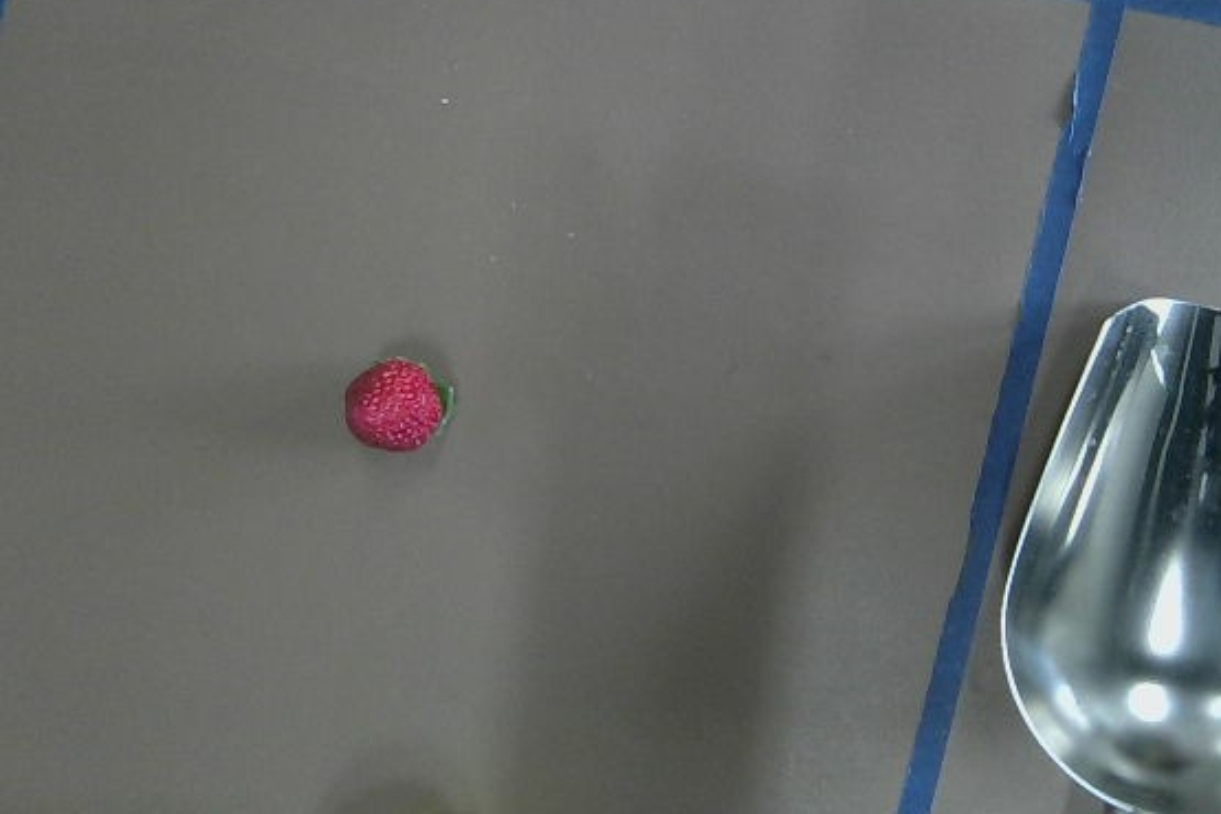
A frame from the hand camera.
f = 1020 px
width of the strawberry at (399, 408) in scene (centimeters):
3
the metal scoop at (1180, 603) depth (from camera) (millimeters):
307
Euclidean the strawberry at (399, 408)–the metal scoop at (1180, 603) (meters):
0.25
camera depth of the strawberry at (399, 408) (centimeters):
34
